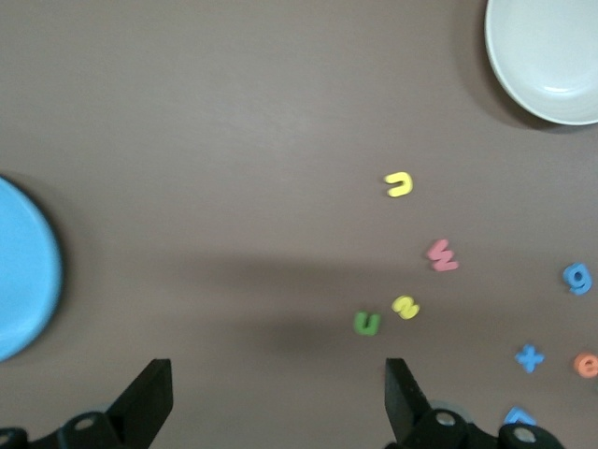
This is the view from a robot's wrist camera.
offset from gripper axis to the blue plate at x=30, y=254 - left 0.254 m, up 0.020 m
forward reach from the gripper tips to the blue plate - 0.186 m
